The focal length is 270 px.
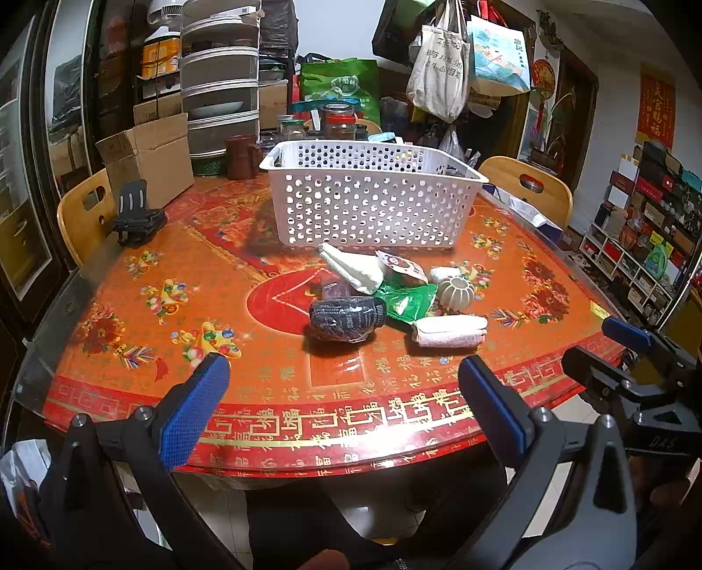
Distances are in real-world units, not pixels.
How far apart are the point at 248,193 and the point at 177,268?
28.0cm

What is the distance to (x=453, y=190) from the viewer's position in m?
0.319

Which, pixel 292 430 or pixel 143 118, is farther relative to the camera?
pixel 143 118

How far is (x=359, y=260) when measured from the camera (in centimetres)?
29.3

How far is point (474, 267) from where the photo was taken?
370 mm

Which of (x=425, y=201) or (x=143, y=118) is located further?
(x=143, y=118)

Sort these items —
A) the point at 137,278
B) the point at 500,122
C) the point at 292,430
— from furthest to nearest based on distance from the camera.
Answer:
the point at 500,122 > the point at 137,278 > the point at 292,430

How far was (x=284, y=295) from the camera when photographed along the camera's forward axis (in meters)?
0.307

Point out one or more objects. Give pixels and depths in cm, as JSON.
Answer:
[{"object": "white basket", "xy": [373, 197], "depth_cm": 32.2}, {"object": "rolled white towel", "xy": [450, 331], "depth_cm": 23.7}]

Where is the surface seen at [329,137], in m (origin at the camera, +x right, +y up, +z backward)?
(-0.043, 0.421, -0.731)

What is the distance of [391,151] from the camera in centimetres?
47.0

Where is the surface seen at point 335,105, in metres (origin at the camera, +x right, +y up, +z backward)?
(-0.026, 0.538, -0.723)

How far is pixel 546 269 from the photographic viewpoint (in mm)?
380

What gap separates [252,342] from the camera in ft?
0.823

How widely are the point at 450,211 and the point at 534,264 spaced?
0.681ft

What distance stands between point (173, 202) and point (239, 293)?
0.397 metres

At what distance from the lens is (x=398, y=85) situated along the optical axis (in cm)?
123.7

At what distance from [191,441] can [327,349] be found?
187 mm
